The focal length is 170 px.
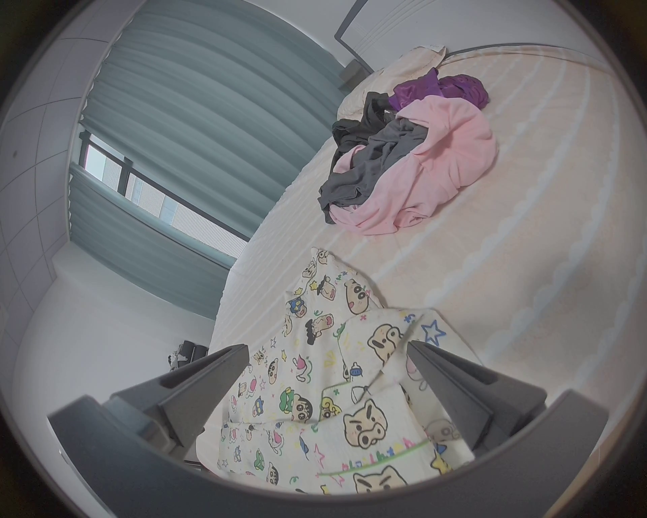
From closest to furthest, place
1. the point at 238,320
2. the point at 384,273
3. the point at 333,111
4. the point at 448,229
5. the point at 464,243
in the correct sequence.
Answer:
the point at 464,243 < the point at 448,229 < the point at 384,273 < the point at 238,320 < the point at 333,111

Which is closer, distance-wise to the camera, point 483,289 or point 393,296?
point 483,289

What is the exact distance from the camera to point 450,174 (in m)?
0.181

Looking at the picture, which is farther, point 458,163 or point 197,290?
point 197,290

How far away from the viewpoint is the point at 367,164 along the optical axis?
295 mm

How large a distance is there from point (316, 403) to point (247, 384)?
0.289 metres

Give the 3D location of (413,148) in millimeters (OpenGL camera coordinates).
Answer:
(128, 155, -203)

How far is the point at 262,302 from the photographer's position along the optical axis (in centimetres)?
54.0

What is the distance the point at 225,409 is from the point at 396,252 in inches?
26.20

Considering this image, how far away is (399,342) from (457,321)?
0.213ft

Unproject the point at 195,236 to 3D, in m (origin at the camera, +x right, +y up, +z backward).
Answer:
(-1.423, 0.253, -1.681)

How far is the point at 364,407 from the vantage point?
133 mm

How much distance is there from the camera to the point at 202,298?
218.6 centimetres

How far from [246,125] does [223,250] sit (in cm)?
132.1

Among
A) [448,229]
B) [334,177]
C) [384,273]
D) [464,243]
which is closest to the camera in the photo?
[464,243]

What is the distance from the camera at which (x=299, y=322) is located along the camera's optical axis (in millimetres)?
314

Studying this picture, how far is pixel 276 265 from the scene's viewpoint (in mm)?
591

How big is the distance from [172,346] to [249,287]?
2291 millimetres

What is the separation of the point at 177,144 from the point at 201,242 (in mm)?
1016

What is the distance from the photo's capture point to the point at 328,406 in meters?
0.187

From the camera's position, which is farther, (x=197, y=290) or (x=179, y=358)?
(x=197, y=290)

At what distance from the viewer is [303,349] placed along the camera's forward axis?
275 mm

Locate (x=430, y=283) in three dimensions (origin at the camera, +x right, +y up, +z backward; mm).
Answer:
(124, -28, -181)
